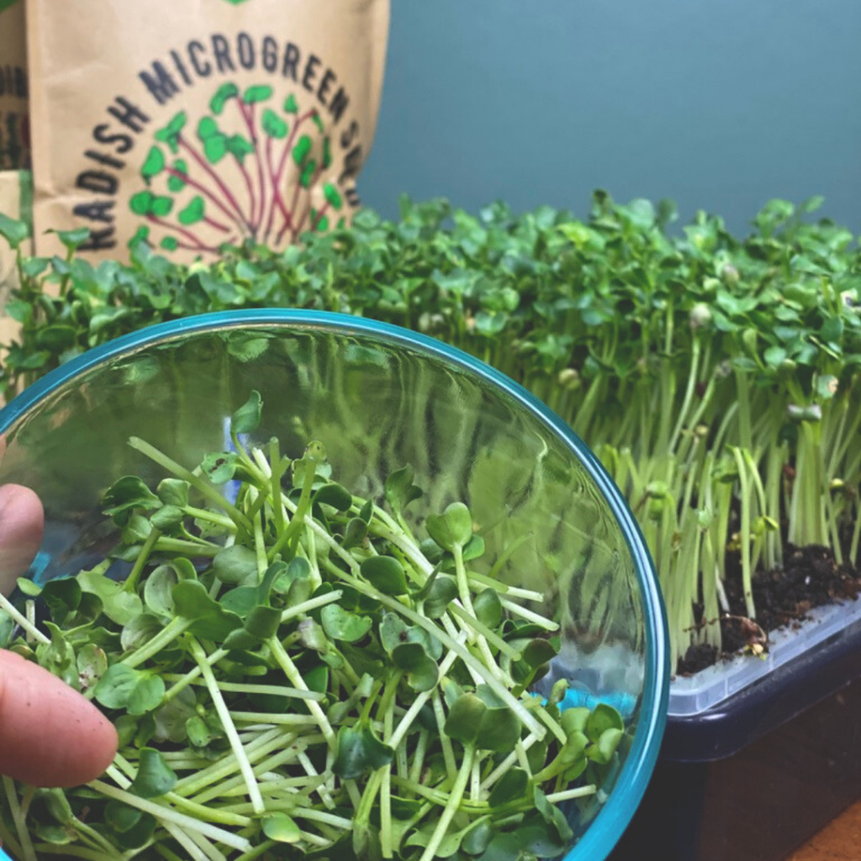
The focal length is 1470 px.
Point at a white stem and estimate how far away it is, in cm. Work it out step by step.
Pixel: (228, 727)
Edge pixels: (193, 640), (262, 812)
Apparent span = sqrt((262 - 193)^2 + (812 - 640)^2) = 185 px
True span ≈ 3.8 cm
Distance from the camera = focal length * true span / apparent span = 1470 * 3.8 / 185 = 30.2 cm
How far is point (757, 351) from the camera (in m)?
0.43
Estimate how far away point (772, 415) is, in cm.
44.4
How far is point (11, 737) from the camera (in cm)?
27.4
